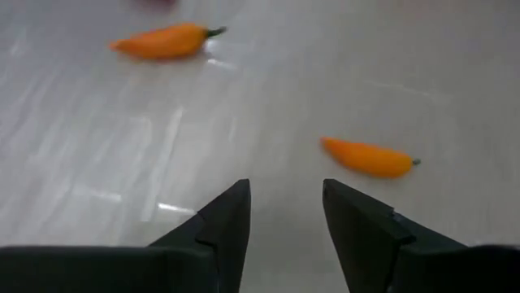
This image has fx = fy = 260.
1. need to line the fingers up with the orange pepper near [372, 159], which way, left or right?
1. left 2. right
2
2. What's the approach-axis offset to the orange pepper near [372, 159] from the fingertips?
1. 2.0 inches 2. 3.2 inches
1
